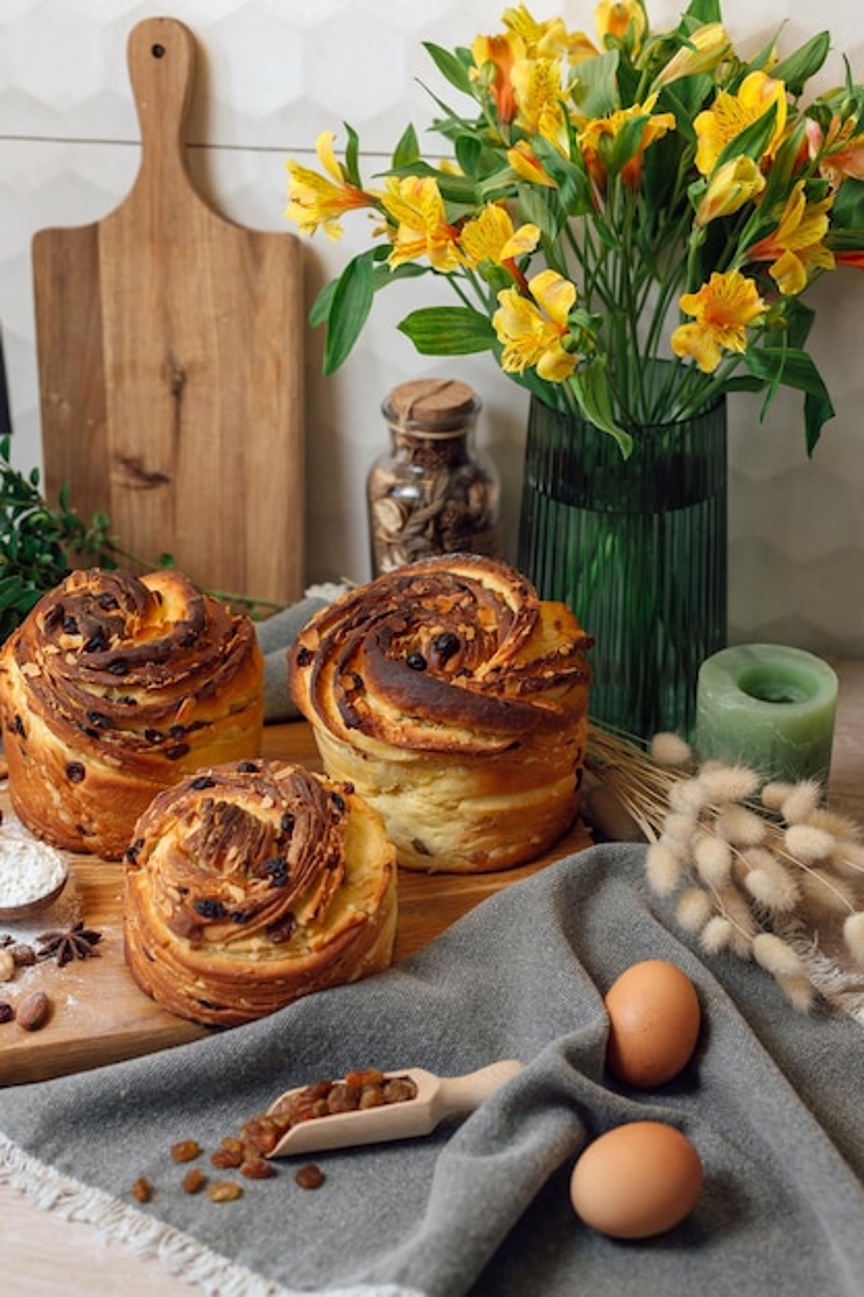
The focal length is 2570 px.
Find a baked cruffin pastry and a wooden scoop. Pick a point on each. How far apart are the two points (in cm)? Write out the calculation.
Baked cruffin pastry: pixel (450, 707), depth ≈ 123.7 cm
Wooden scoop: pixel (396, 1113), depth ≈ 113.4 cm
Difference across the image ≈ 17.8 cm
Depth difference = 123.7 - 113.4 = 10.3 cm
Straight-line distance = sqrt(difference across the image^2 + depth difference^2) = sqrt(17.8^2 + 10.3^2) = 20.6 cm
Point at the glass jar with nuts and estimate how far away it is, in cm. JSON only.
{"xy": [432, 479], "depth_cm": 143.4}
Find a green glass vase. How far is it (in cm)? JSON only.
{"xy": [635, 554], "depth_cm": 136.1}
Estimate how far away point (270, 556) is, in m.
1.547
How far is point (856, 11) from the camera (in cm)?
134.6
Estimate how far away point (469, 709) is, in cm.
123.6
